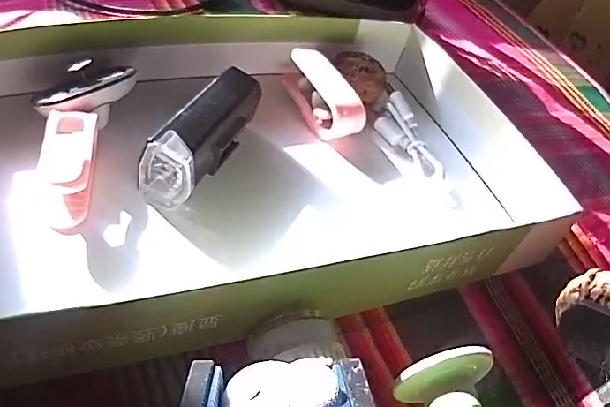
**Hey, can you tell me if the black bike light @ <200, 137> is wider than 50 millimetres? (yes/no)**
No

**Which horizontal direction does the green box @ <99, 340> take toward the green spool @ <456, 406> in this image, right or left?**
right

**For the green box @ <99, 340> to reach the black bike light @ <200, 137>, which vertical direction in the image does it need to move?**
up

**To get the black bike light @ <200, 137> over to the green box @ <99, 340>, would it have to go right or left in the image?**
left

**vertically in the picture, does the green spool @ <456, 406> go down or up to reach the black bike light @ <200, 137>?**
up

